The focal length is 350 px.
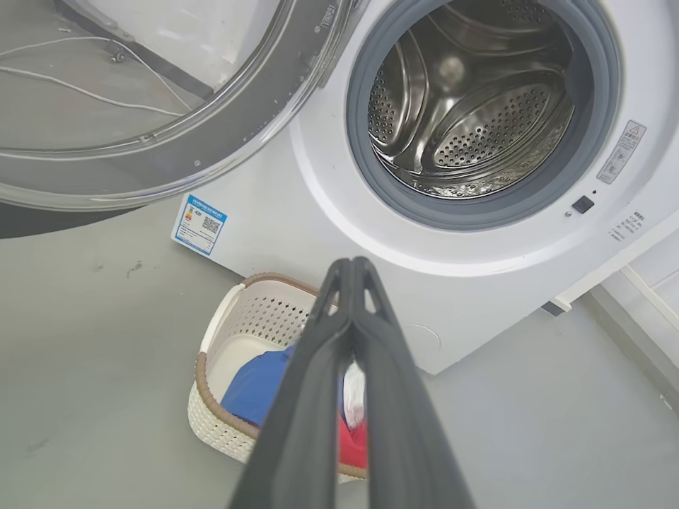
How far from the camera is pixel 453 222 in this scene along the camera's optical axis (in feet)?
1.761

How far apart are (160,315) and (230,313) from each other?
153mm

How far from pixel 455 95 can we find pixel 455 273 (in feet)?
1.450

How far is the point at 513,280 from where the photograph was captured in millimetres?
555

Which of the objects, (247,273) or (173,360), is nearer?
(173,360)

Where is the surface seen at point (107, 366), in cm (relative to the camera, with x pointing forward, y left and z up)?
(50.2, 32.3, -15.6)

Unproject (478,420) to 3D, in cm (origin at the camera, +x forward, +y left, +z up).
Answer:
(77.0, -31.6, -38.0)

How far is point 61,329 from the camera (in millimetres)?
505

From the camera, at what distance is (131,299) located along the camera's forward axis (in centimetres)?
57.9

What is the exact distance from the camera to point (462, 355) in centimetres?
69.4

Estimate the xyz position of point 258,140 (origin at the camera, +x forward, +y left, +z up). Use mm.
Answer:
(300, 70, 98)

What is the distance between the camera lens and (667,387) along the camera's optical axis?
4.565ft

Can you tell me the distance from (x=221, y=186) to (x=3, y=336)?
34.3cm

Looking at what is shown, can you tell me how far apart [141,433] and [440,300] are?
488 mm

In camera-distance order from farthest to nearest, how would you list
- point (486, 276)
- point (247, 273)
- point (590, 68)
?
point (247, 273) → point (486, 276) → point (590, 68)

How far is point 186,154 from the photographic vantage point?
12.24 inches

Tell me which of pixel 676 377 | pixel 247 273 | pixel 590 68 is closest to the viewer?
pixel 590 68

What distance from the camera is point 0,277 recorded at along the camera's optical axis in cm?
50.8

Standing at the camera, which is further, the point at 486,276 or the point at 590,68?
the point at 486,276

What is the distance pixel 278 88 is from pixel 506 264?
443 millimetres

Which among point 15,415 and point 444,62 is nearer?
point 15,415

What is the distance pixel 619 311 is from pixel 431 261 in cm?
155.7

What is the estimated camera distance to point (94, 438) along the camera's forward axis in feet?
1.450
